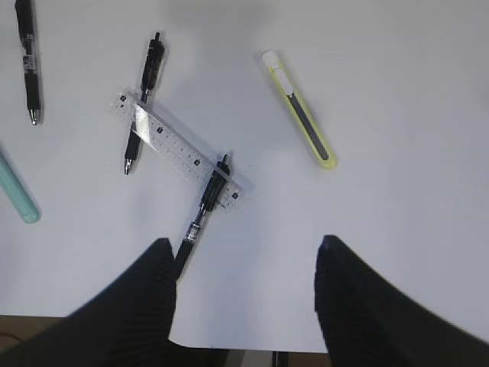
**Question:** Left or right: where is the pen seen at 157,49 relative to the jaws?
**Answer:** Left.

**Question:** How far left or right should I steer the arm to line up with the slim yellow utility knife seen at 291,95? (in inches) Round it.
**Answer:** 2 in right.

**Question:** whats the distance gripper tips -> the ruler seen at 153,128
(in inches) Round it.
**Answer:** 11 in.

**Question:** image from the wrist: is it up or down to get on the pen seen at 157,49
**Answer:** Up.

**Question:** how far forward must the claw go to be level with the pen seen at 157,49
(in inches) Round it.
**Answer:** 12 in.

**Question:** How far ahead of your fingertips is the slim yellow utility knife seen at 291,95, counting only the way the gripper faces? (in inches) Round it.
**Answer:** 10 in.

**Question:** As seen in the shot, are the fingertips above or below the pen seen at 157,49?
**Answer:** Below.

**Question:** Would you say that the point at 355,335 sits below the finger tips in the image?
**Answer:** Yes.

